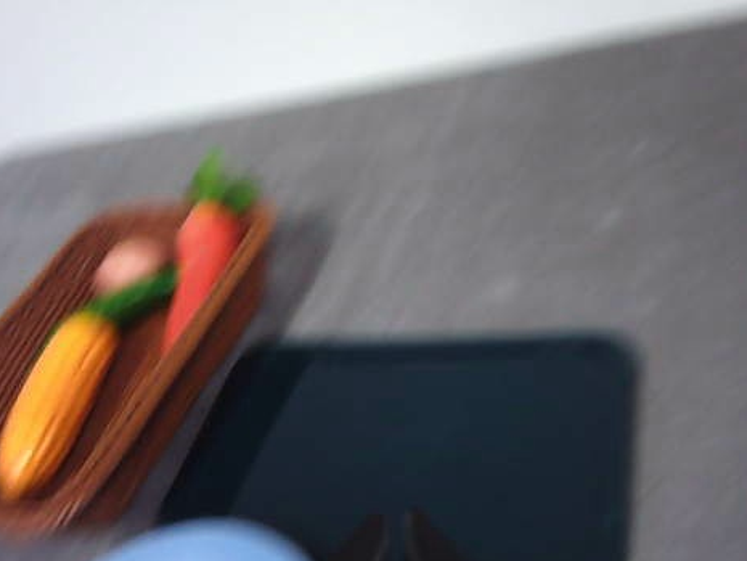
| the corn at (55, 399) lateral side relative to the gripper | Left. |
| the corn at (55, 399) forward distance from tips along the gripper's axis | 33.5 centimetres. |
